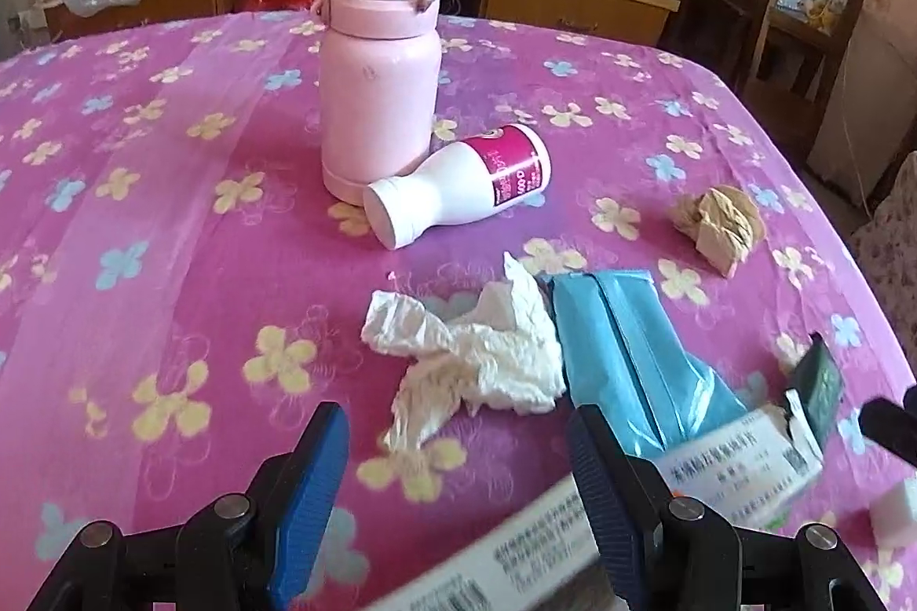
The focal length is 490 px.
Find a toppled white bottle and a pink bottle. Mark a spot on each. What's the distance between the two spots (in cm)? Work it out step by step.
Toppled white bottle: at (492, 170), depth ~ 26.6 cm
Pink bottle: at (378, 50), depth ~ 21.6 cm
Offset in the image plane ~ 7.8 cm
Depth offset = 26.6 - 21.6 = 5.0 cm
Distance = sqrt(offset in the image plane**2 + depth offset**2) = sqrt(7.8**2 + 5.0**2) = 9.3 cm
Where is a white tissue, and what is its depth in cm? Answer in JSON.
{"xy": [496, 355], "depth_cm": 19.9}
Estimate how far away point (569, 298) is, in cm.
24.1
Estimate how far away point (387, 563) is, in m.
0.17
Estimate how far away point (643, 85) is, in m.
0.49
